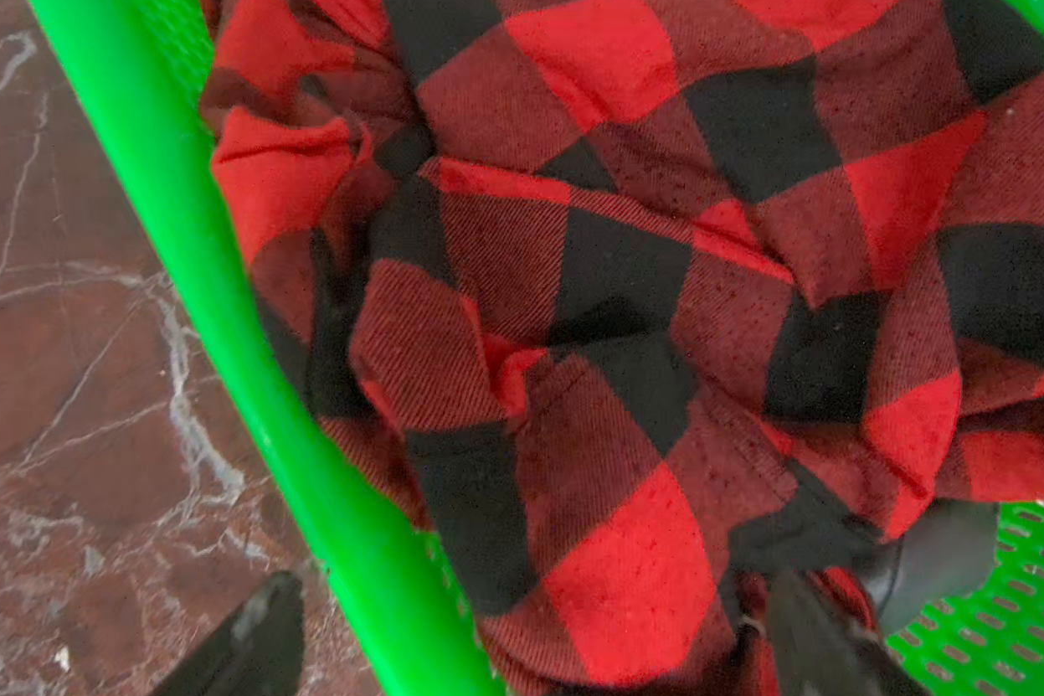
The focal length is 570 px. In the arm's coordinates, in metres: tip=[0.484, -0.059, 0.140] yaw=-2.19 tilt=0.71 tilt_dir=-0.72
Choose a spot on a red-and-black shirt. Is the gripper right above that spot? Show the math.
Red-and-black shirt: at (660, 160)
Where the gripper would land: (510, 556)
Offset right in the picture ≈ 0.050 m
Offset up in the picture ≈ 0.103 m
Picture right, in the arm's axes = (cos(yaw), sin(yaw)) = (cos(-2.19), sin(-2.19)) = (-0.580, -0.814)
Picture up, in the arm's axes = (-sin(yaw), cos(yaw)) = (0.814, -0.580)
Move = offset right × picture right + offset up × picture up = 0.050 × (-0.580, -0.814) + 0.103 × (0.814, -0.580) = (0.055, -0.100) m
New position = tip + move = (0.484, -0.059) + (0.055, -0.100) = (0.539, -0.159) m
Length of the move = √(0.055² + (-0.100)²) = 0.114 m
Lined up (within 0.02 m)? 0.114 ≥ 0.02, so no
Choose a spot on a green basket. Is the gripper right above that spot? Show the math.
Green basket: at (95, 28)
Where the gripper would land: (510, 556)
Offset right in the picture ≈ -0.102 m
Offset up in the picture ≈ 0.114 m
Picture right, in the arm's axes = (cos(yaw), sin(yaw)) = (cos(-2.19), sin(-2.19)) = (-0.580, -0.814)
Picture up, in the arm's axes = (-sin(yaw), cos(yaw)) = (0.814, -0.580)
Move = offset right × picture right + offset up × picture up = -0.102 × (-0.580, -0.814) + 0.114 × (0.814, -0.580) = (0.152, 0.017) m
New position = tip + move = (0.484, -0.059) + (0.152, 0.017) = (0.636, -0.042) m
Length of the move = √(0.152² + 0.017²) = 0.153 m
Lined up (within 0.02 m)? 0.153 ≥ 0.02, so no
